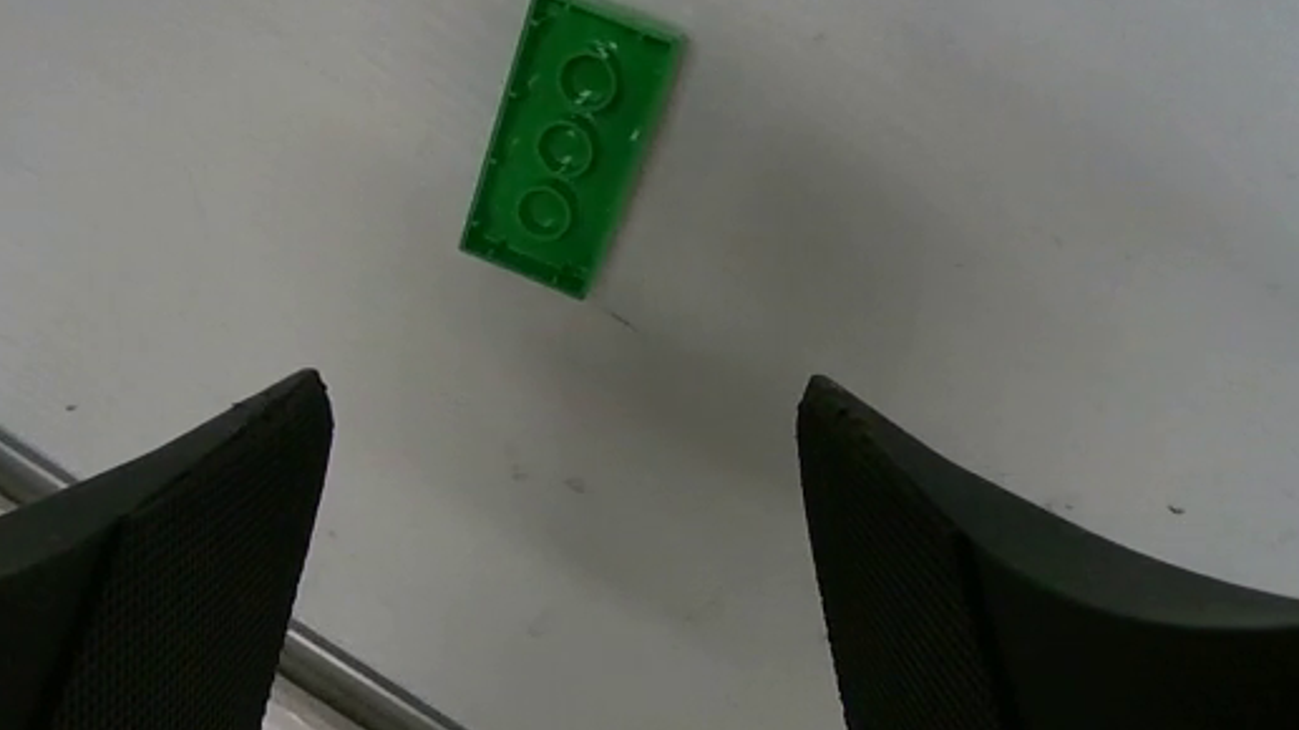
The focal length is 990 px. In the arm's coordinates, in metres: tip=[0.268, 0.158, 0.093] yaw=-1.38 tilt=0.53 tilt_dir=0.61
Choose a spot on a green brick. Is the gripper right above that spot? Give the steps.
Green brick: pixel (592, 69)
Spot straight below the gripper: (664, 214)
Gap right in the image ≈ -0.015 m
Gap up in the image ≈ 0.034 m
Image right, in the arm's axes = (cos(yaw), sin(yaw)) = (cos(-1.38), sin(-1.38)) = (0.190, -0.982)
Image up, in the arm's axes = (-sin(yaw), cos(yaw)) = (0.982, 0.190)
Move = gap right × image right + gap up × image up = -0.015 × (0.190, -0.982) + 0.034 × (0.982, 0.190) = (0.031, 0.021) m
Target = tip + move = (0.268, 0.158) + (0.031, 0.021) = (0.299, 0.179) m
Length of the move = √(0.031² + 0.021²) = 0.037 m
Lined up (within 0.02 m)? 0.037 ≥ 0.02, so no
